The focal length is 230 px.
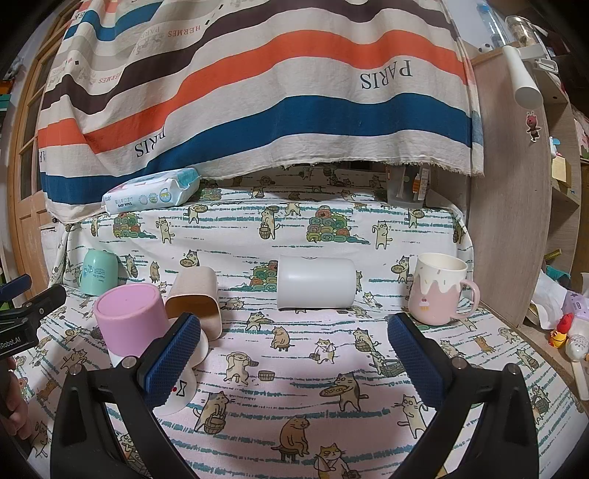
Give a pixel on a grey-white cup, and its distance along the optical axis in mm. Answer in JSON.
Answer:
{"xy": [315, 283], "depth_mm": 303}

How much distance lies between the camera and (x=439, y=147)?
0.896 ft

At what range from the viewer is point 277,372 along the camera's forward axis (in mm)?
210

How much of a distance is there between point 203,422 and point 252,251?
0.282 metres

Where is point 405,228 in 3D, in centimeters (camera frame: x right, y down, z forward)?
(20.1, -3.7, 37.7)

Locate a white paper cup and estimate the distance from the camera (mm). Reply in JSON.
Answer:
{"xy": [184, 383], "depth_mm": 159}

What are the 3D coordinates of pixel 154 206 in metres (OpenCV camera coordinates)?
(-0.259, -0.079, 0.355)

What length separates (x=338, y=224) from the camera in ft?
1.231

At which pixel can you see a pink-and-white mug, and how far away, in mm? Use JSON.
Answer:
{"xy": [440, 293], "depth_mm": 255}

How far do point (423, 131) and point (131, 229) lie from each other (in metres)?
0.541

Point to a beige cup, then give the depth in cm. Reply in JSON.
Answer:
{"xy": [195, 295], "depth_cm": 23.7}

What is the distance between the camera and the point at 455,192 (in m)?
0.392

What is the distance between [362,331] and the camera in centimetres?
27.7

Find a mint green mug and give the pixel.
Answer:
(98, 272)

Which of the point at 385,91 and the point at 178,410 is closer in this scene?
the point at 178,410

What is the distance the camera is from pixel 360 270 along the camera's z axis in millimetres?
395

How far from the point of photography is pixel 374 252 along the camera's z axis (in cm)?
38.6

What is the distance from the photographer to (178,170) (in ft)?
1.326

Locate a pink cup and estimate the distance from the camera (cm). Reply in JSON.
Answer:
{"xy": [129, 319], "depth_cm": 11.9}

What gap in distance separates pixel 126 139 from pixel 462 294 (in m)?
0.792

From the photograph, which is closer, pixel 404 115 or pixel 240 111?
pixel 404 115

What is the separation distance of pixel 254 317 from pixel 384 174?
439 mm

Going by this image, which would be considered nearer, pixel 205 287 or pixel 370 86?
pixel 205 287
